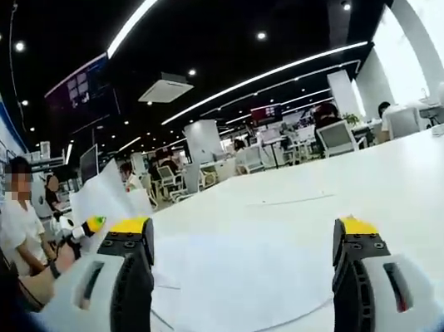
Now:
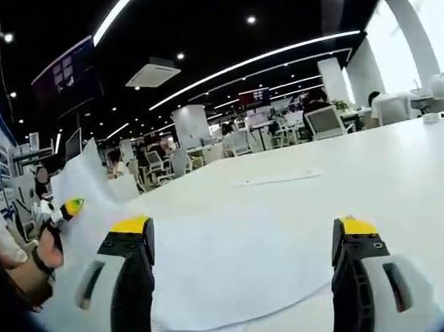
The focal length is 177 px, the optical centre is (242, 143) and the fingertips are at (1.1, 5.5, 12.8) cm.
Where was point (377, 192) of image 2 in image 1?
[386, 209]
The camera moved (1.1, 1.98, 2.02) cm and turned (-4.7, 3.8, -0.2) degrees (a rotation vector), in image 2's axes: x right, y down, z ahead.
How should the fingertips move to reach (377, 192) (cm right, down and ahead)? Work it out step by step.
Same point in image 1: (386, 209)
Lens distortion: too large to triangulate
Depth ≈ 24.2 cm
Right of the camera ≈ 24.3 cm
Down from the camera ≈ 9.0 cm
From the fingertips = (right, down, depth) − fingertips = (24.3, 9.0, 24.2) − (1.1, 5.5, 12.8) = (23.2, 3.5, 11.4) cm
If I closed now, would that point be between the fingertips? no
